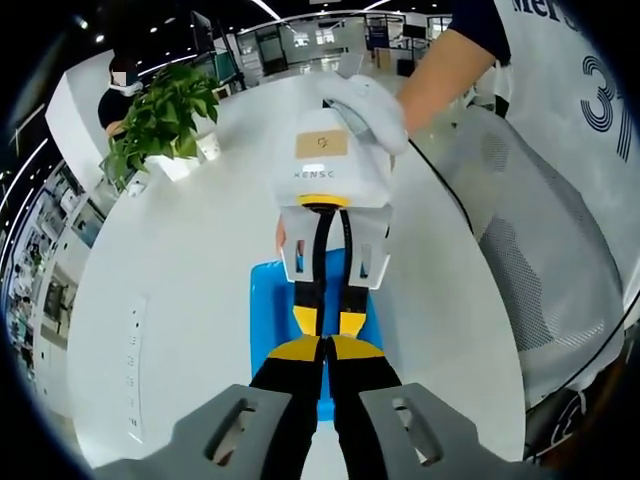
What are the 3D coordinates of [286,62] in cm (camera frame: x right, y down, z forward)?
(-96.3, -459.8, 392.0)

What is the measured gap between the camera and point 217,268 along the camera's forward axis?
11.82 inches

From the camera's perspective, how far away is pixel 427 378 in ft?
0.568

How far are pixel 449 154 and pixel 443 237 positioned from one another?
182mm

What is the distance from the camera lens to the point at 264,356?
0.187 m

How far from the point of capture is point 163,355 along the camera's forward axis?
22.0cm

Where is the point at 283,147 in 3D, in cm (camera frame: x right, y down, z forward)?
(-2.0, -4.7, 9.8)

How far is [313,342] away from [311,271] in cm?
6.7

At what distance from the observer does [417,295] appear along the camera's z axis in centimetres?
23.2

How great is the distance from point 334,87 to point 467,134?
0.327 metres

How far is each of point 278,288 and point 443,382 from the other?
0.231 meters

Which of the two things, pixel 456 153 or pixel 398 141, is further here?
pixel 456 153

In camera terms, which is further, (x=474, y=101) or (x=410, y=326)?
(x=474, y=101)

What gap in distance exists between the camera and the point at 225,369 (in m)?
0.208

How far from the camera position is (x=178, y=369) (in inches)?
8.18

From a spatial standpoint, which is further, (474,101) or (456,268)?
(474,101)

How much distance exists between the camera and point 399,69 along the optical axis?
3.384 m
